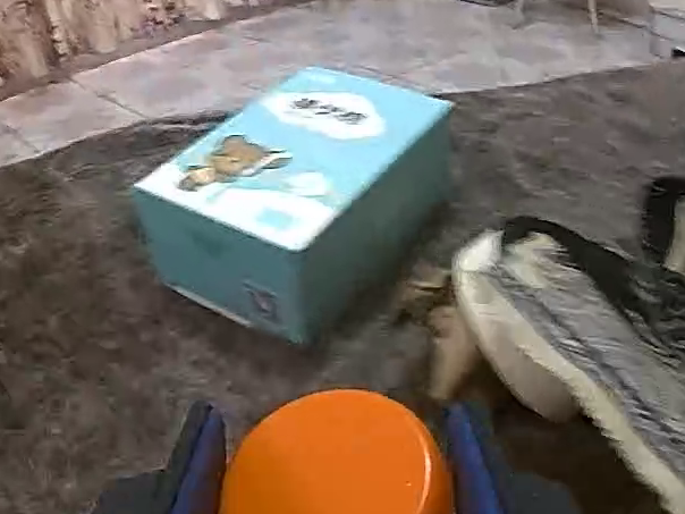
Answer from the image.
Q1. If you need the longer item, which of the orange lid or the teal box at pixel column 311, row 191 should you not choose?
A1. the orange lid

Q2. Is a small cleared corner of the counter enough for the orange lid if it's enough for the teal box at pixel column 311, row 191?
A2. yes

